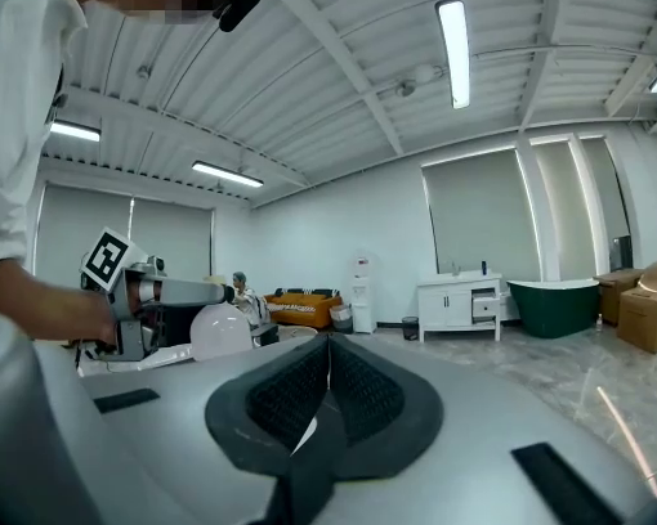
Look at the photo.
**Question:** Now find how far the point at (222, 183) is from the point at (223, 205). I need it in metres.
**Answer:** approx. 0.702 metres

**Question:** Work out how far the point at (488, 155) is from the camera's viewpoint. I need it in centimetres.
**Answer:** approx. 218.6 centimetres

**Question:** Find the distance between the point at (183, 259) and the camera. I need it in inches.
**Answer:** approx. 141.3 inches

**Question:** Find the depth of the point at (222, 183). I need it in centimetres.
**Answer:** approx. 355.8 centimetres

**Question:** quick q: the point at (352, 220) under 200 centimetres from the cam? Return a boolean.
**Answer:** false

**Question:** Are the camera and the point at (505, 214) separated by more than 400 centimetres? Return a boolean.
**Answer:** false

